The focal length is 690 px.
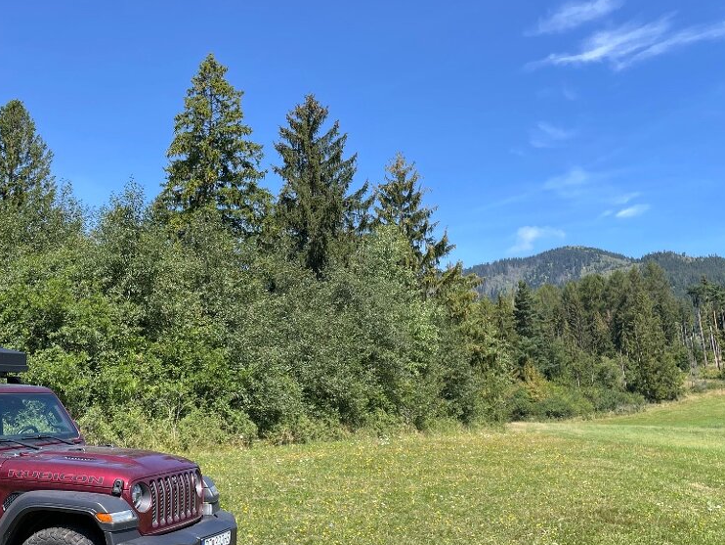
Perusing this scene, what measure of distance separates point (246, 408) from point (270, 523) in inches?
505

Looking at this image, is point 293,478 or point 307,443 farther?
point 307,443

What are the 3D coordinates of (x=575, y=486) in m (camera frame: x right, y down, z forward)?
(3.86, 3.91, 13.13)

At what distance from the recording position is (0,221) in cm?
2287

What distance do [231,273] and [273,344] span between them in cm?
299

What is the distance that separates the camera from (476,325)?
4455cm

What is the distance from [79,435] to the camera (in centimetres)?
702

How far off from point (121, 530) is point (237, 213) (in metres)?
28.1

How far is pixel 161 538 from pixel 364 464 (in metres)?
10.8

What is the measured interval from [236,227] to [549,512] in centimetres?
2452

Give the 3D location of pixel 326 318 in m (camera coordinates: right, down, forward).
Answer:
(-1.45, 1.79, 26.88)

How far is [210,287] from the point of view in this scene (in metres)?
23.7

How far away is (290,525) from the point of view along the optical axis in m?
9.63

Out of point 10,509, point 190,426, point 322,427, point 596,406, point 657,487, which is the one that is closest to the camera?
point 10,509

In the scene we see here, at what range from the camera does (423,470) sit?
49.2 ft

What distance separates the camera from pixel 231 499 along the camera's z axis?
37.2 feet

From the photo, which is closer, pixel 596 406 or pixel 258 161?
pixel 258 161

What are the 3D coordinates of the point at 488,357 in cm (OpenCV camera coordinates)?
(794, 545, 4534)

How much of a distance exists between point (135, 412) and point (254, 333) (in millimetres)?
5405

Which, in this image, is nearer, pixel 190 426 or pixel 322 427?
pixel 190 426

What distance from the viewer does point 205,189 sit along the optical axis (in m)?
32.3

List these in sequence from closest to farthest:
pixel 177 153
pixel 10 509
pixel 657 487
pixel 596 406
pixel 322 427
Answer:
pixel 10 509
pixel 657 487
pixel 322 427
pixel 177 153
pixel 596 406

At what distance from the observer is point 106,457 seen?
19.7ft
